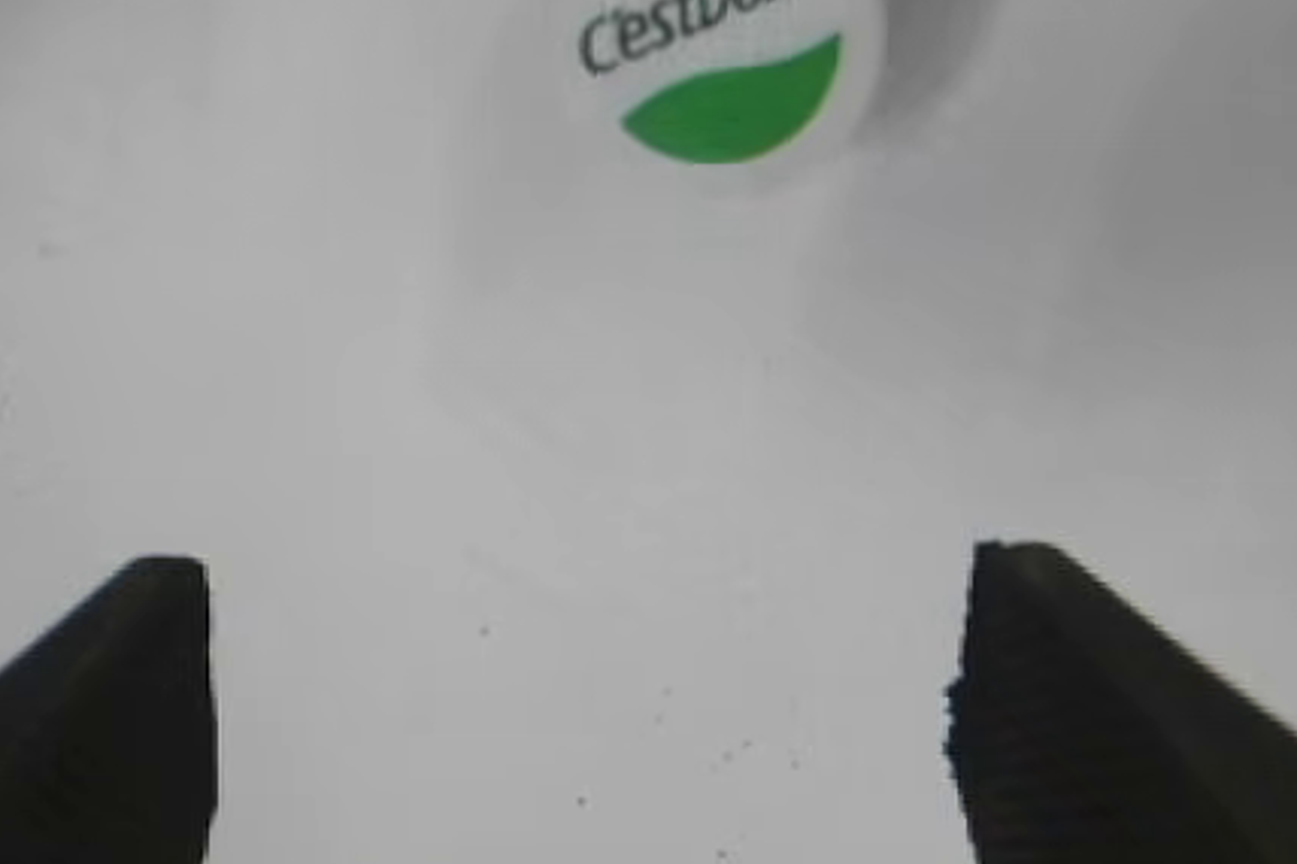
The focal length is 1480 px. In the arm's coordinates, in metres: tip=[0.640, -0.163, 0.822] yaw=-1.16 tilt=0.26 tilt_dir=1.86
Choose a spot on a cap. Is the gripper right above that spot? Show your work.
Cap: pixel (722, 19)
Going straight down, the gripper lands at: (686, 433)
Offset right in the image ≈ 0.004 m
Offset up in the image ≈ 0.046 m
Image right, in the arm's axes = (cos(yaw), sin(yaw)) = (cos(-1.16), sin(-1.16)) = (0.399, -0.917)
Image up, in the arm's axes = (-sin(yaw), cos(yaw)) = (0.917, 0.399)
Move = offset right × image right + offset up × image up = 0.004 × (0.399, -0.917) + 0.046 × (0.917, 0.399) = (0.044, 0.015) m
New position = tip + move = (0.640, -0.163) + (0.044, 0.015) = (0.684, -0.148) m
Distance to move = √(0.044² + 0.015²) = 0.046 m
Lined up (within 0.02 m)? 0.046 ≥ 0.02, so no
